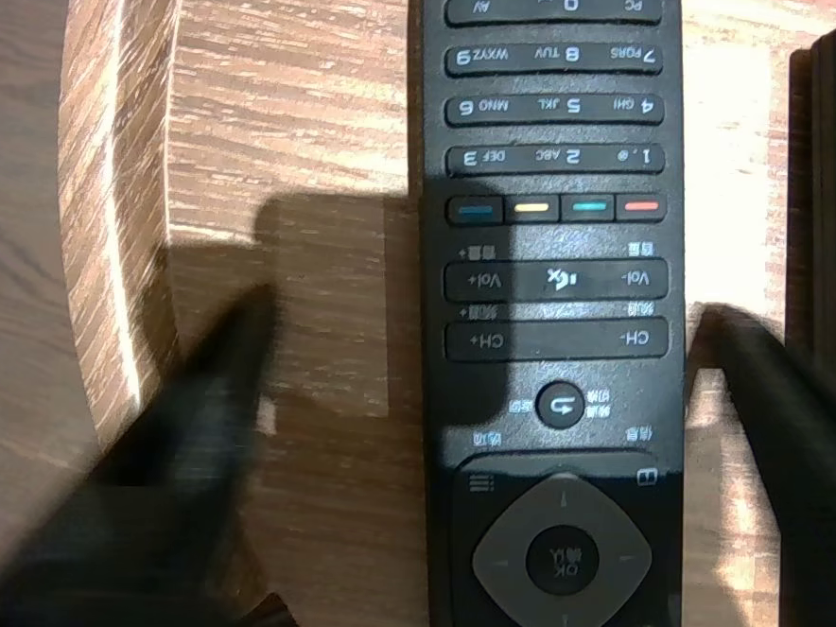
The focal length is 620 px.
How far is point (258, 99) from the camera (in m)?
0.127
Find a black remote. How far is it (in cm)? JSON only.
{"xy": [549, 91], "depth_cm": 11.3}
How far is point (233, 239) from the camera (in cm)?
12.9
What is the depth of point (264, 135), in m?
0.128
